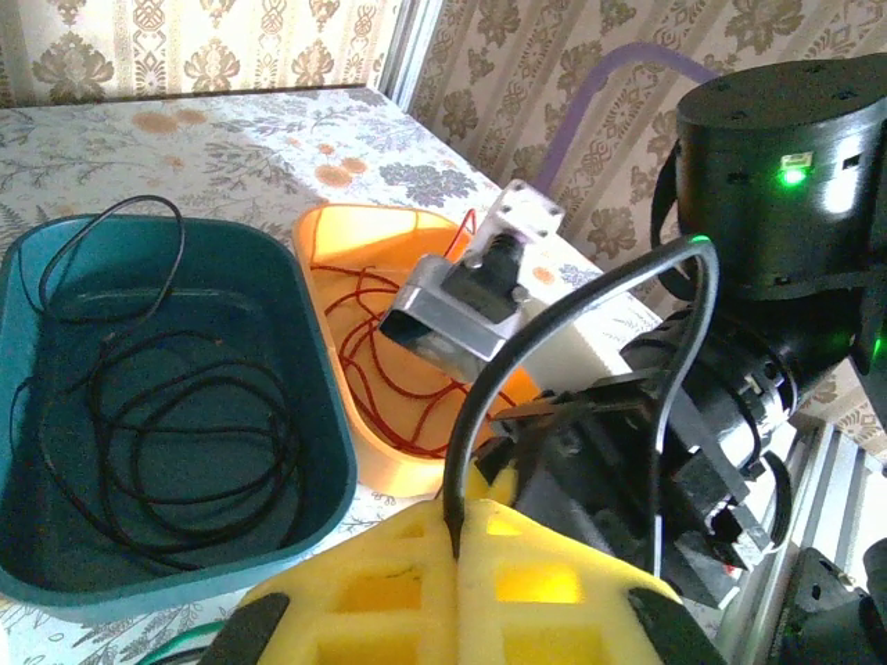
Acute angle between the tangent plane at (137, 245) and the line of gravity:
8 deg
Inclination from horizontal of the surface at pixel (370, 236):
83 deg
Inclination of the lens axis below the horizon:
42 deg
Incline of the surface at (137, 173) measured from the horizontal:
0 deg
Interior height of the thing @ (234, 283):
64 millimetres
